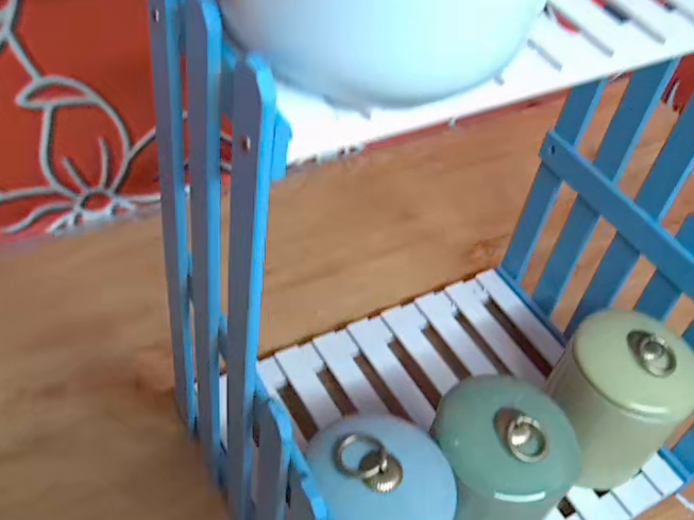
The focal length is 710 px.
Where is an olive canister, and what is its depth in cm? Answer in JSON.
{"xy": [501, 426], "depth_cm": 37.6}
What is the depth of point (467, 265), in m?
0.620
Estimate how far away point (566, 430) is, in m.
0.388
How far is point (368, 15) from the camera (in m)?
0.215
